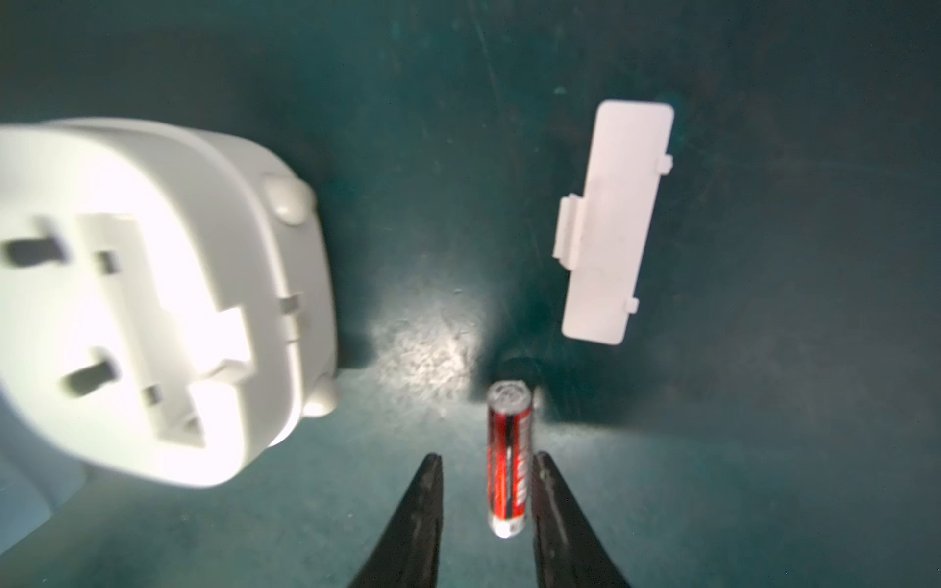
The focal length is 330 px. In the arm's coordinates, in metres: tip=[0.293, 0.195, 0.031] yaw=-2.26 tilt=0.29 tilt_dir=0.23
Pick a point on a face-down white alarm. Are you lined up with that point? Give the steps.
Face-down white alarm: at (152, 305)
Where the gripper would land: (485, 453)
Offset right in the picture: about -0.076 m
Offset up in the picture: about 0.049 m
Picture right, in the arm's axes = (cos(yaw), sin(yaw)) = (cos(-2.26), sin(-2.26)) = (-0.636, -0.772)
Picture up, in the arm's axes = (-sin(yaw), cos(yaw)) = (0.772, -0.636)
Move = offset right * picture right + offset up * picture up = -0.076 * (-0.636, -0.772) + 0.049 * (0.772, -0.636) = (0.086, 0.028) m
New position = tip + move = (0.293, 0.195) + (0.086, 0.028) = (0.379, 0.223) m
Length of the move = sqrt(0.086^2 + 0.028^2) = 0.090 m
Lined up (within 0.02 m)? 0.090 >= 0.02, so no
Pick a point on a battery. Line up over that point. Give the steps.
Battery: at (509, 457)
Where the gripper would land: (485, 453)
Offset right in the picture: about 0.008 m
Offset up in the picture: about 0.000 m
Picture right, in the arm's axes = (cos(yaw), sin(yaw)) = (cos(-2.26), sin(-2.26)) = (-0.636, -0.772)
Picture up, in the arm's axes = (-sin(yaw), cos(yaw)) = (0.772, -0.636)
Move = offset right * picture right + offset up * picture up = 0.008 * (-0.636, -0.772) + 0.000 * (0.772, -0.636) = (-0.005, -0.006) m
New position = tip + move = (0.293, 0.195) + (-0.005, -0.006) = (0.288, 0.189) m
Length of the move = sqrt((-0.005)^2 + (-0.006)^2) = 0.008 m
Lined up before the move (within 0.02 m)? 0.008 < 0.02, so yes
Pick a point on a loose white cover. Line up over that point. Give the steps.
Loose white cover: at (611, 229)
Where the gripper would land: (485, 453)
Offset right in the picture: about 0.031 m
Offset up in the picture: about 0.064 m
Picture right, in the arm's axes = (cos(yaw), sin(yaw)) = (cos(-2.26), sin(-2.26)) = (-0.636, -0.772)
Picture up, in the arm's axes = (-sin(yaw), cos(yaw)) = (0.772, -0.636)
Move = offset right * picture right + offset up * picture up = 0.031 * (-0.636, -0.772) + 0.064 * (0.772, -0.636) = (0.030, -0.065) m
New position = tip + move = (0.293, 0.195) + (0.030, -0.065) = (0.323, 0.130) m
Length of the move = sqrt(0.030^2 + (-0.065)^2) = 0.072 m
Lined up before the move (within 0.02 m)? 0.072 >= 0.02, so no
